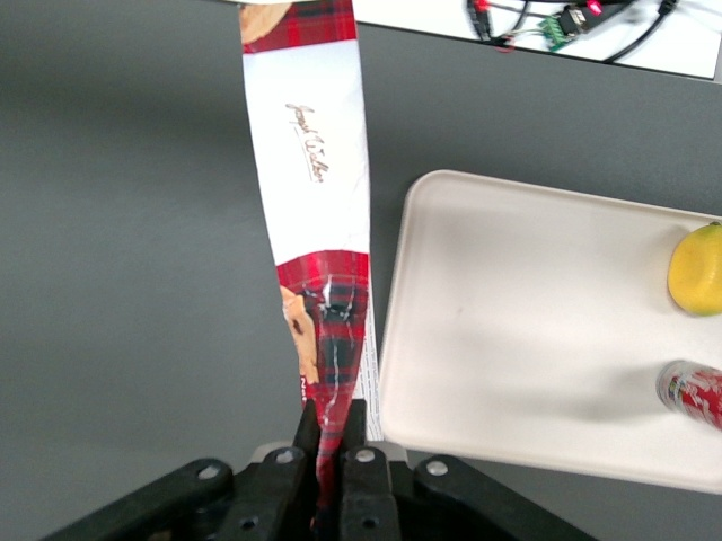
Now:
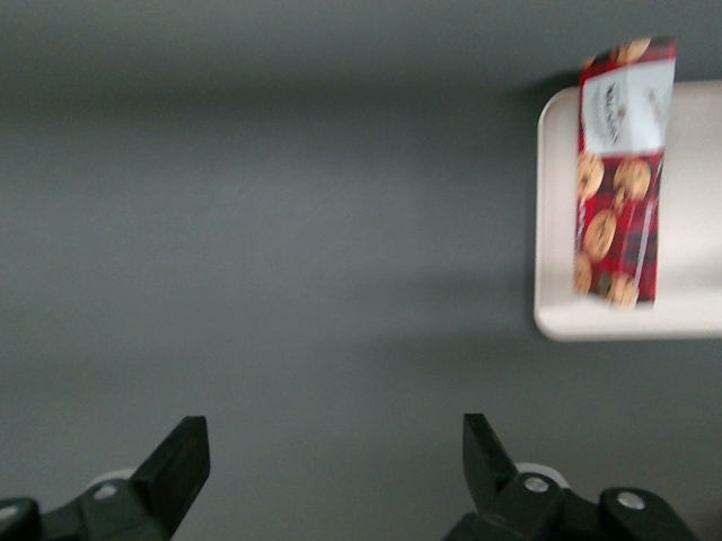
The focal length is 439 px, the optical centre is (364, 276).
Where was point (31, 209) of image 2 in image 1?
out of view
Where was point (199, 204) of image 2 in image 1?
[5, 212]
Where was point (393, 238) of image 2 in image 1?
[225, 295]
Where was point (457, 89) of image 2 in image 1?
hidden
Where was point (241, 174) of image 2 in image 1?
[65, 188]
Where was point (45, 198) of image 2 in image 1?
out of view
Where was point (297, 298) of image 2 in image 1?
[100, 343]
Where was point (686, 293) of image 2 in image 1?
[543, 418]
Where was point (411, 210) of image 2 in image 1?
[251, 267]
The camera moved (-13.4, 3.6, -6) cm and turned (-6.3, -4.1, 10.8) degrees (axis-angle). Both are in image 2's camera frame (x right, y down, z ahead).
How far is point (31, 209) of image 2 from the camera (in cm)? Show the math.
Same point in image 1: out of view, so can't triangulate
Estimated depth ≈ 49.7 cm
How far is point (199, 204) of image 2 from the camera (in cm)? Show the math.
Same point in image 1: (5, 212)
Lens distortion: small
With the camera's turn undone = (5, 212) rotated by (6.3, 4.1, -10.8) degrees = (41, 230)
Shift in x = 41 - 199 = -158 px
Pixels from centre = 41 - 364 = -323 px
Depth = (focal length × move right - pixels from centre × move ahead) / shift = (439 × (-13.4) - (-323) × (-6)) / (-158) = (-5882.6 - 1938) / (-158) = -7820.6 / (-158) = 49.5 cm
